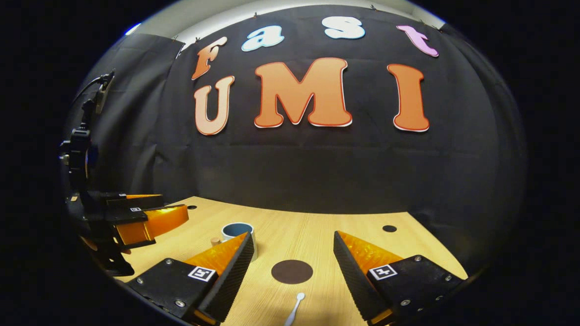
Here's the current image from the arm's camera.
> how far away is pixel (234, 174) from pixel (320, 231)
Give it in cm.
45 cm.
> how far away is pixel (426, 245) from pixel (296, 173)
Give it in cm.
52 cm.
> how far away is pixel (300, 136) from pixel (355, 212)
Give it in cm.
37 cm.
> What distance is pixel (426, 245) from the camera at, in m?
0.28 m.
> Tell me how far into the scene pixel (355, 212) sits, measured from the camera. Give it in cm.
57 cm.
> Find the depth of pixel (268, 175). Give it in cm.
65 cm.
